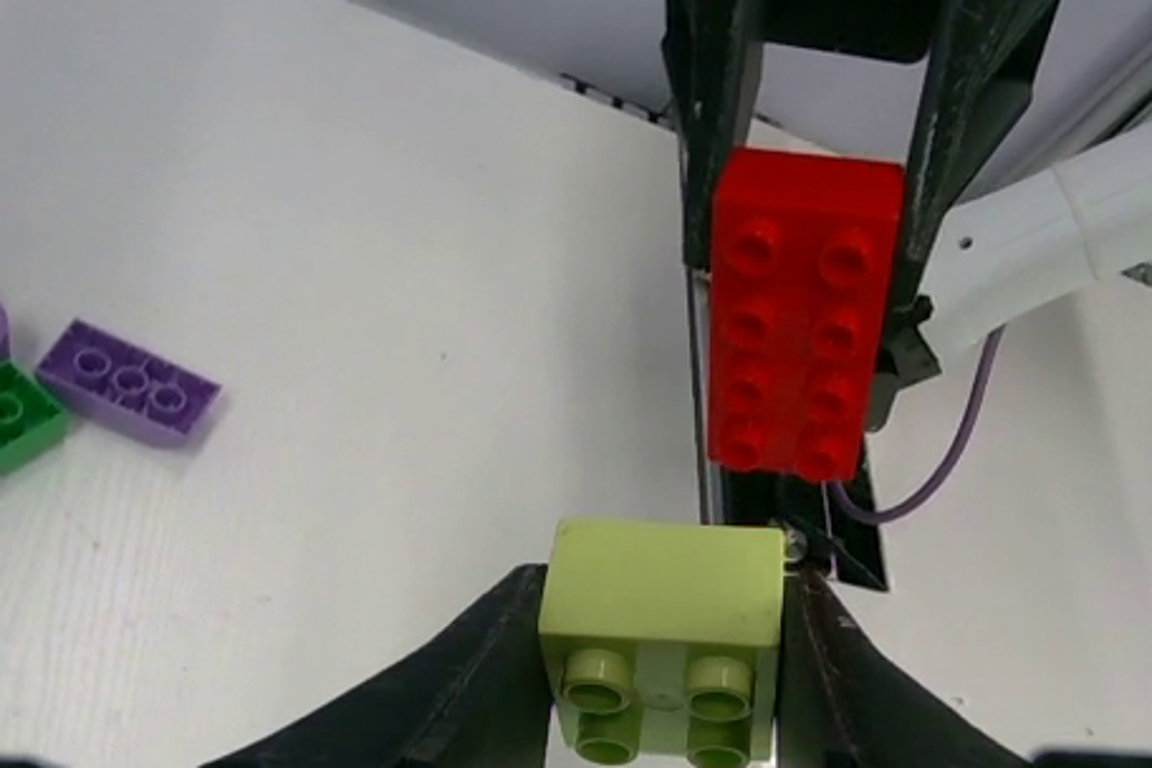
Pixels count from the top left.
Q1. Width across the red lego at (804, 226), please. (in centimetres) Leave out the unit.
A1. 3.1

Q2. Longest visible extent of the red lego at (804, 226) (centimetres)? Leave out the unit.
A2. 6.4

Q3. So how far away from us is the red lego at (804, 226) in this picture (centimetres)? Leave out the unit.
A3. 16.7

